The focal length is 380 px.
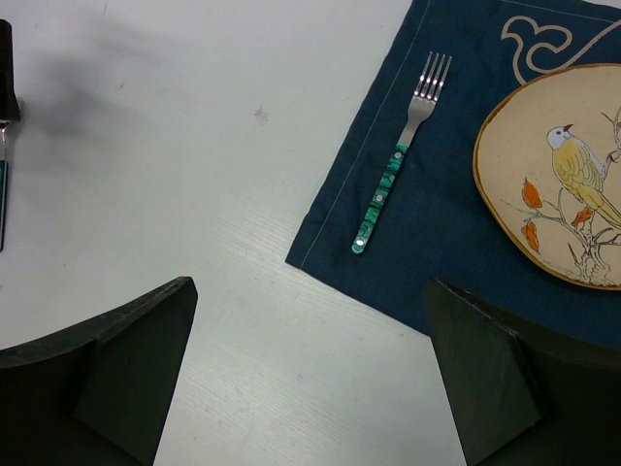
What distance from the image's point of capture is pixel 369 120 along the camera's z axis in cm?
39.0

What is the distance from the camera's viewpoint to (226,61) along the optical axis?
0.447 metres

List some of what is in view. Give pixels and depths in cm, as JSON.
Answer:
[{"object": "fork", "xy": [398, 166], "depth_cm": 36.3}]

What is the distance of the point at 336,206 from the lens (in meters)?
0.370

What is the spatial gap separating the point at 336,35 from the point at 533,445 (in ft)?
1.443

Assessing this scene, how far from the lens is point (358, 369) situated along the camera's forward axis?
0.334 m

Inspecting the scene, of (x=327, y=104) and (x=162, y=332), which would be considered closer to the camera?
(x=162, y=332)

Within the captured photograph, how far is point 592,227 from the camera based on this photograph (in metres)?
0.318

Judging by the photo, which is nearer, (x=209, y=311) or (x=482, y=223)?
(x=482, y=223)

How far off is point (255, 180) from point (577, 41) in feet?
1.134

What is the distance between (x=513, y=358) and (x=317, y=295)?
0.280 m

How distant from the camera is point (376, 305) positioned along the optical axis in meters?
0.342

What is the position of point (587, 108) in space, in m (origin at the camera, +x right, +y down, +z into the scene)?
(0.254, -0.112, 0.342)

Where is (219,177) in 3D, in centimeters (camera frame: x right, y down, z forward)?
(-9.4, -5.8, 41.0)

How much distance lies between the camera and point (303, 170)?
39.3cm

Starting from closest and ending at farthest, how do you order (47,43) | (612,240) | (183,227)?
(612,240)
(183,227)
(47,43)

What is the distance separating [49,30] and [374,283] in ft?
1.821

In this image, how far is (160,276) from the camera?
394mm
